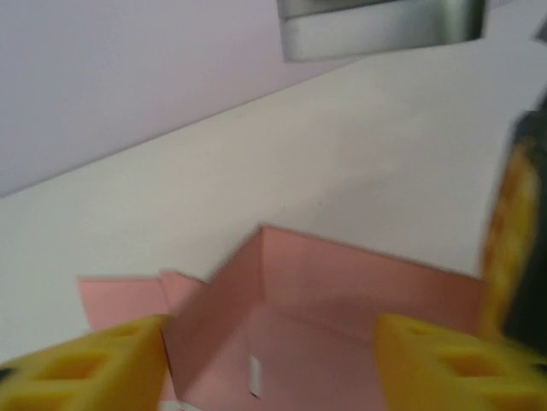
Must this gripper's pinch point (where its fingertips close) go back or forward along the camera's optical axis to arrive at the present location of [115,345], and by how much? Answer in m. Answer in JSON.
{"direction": "back", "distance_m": 0.021}

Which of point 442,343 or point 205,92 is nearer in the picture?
point 442,343

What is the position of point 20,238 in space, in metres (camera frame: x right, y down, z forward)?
(-0.347, 0.046, 0.460)

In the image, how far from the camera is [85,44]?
0.422m

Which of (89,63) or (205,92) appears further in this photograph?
(205,92)

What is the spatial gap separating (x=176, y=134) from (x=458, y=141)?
388mm

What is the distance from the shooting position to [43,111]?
1.534 feet

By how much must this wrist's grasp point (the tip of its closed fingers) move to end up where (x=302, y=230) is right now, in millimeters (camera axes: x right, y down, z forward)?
(32, -9, 252)

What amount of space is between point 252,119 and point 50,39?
0.270 metres

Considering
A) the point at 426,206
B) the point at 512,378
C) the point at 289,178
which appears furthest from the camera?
the point at 289,178

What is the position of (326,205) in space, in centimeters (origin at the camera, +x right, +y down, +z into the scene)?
(6.0, -0.1, 35.8)

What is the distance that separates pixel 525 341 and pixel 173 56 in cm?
49.1

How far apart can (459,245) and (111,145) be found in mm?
497

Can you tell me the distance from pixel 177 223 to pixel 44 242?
19.5 cm

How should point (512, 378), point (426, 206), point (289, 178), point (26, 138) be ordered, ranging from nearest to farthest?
point (512, 378) < point (426, 206) < point (289, 178) < point (26, 138)

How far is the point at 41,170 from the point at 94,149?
9.3cm

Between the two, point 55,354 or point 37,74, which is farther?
point 37,74

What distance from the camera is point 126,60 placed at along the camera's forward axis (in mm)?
446

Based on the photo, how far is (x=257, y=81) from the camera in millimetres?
511

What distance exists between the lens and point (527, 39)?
443mm

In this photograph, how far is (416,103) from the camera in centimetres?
42.2

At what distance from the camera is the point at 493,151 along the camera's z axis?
1.129 feet

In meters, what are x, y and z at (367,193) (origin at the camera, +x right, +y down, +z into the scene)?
(0.102, -0.012, 0.353)

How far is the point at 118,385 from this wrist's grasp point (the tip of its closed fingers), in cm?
4.3

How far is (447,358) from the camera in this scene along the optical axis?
71mm

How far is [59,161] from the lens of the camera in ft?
1.724

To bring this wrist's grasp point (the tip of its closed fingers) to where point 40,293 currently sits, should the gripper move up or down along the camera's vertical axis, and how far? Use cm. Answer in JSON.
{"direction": "down", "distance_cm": 6.7}
